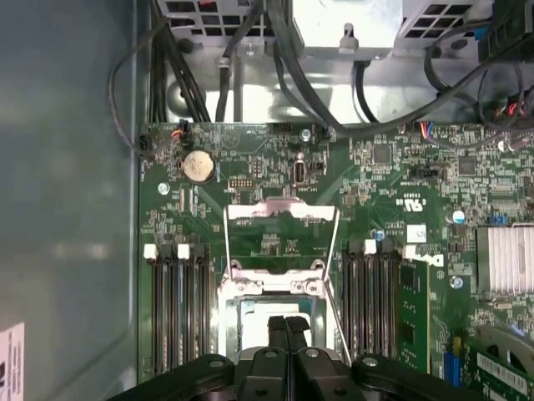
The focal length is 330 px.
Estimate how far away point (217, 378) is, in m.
0.100
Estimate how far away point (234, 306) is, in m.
0.213
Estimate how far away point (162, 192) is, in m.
0.218
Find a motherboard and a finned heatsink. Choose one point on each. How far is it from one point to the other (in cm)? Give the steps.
Motherboard: pixel (415, 229), depth ≈ 22.0 cm
Finned heatsink: pixel (505, 248), depth ≈ 21.3 cm
Gap in the image plane ≈ 5.6 cm
Depth gap = 22.0 - 21.3 = 0.7 cm
Straight-line distance = √(gap in the image plane² + depth gap²) = √(5.6² + 0.7²) = 5.6 cm
